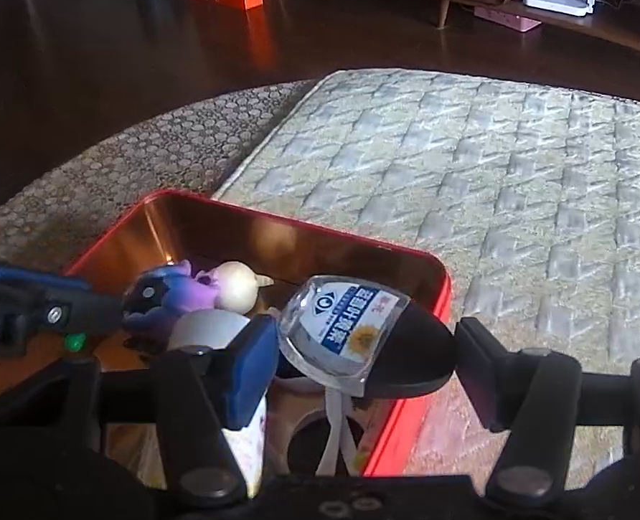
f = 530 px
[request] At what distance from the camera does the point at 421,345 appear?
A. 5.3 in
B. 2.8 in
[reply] A. 5.3 in
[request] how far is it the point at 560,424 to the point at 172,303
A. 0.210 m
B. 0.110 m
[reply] A. 0.210 m
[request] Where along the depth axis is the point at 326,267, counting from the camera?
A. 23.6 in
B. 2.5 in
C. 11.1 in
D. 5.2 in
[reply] C. 11.1 in
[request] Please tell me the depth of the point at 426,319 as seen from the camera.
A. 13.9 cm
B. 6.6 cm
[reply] A. 13.9 cm
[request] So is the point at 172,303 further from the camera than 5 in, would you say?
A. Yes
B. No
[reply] A. Yes
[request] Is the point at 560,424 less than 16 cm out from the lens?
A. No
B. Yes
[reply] B. Yes
